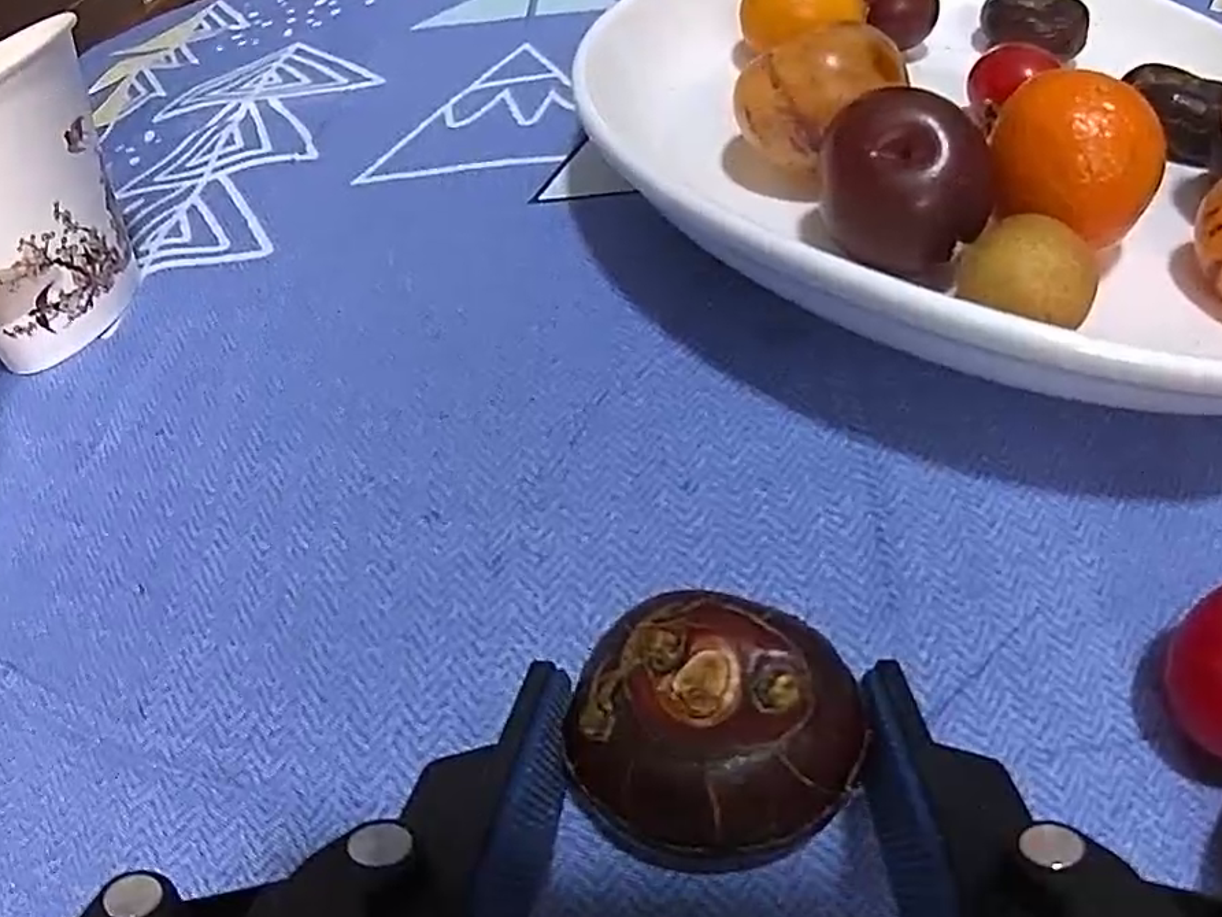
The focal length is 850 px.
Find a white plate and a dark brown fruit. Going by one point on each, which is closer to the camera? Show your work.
White plate: at (656, 63), depth ≈ 22.2 cm
Dark brown fruit: at (718, 725), depth ≈ 10.0 cm
Comparison: 10.0 < 22.2
Closer: dark brown fruit
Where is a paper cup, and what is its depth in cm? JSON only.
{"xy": [10, 218], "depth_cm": 14.9}
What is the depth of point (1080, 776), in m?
0.118
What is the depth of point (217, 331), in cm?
18.8
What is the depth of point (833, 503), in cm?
15.1
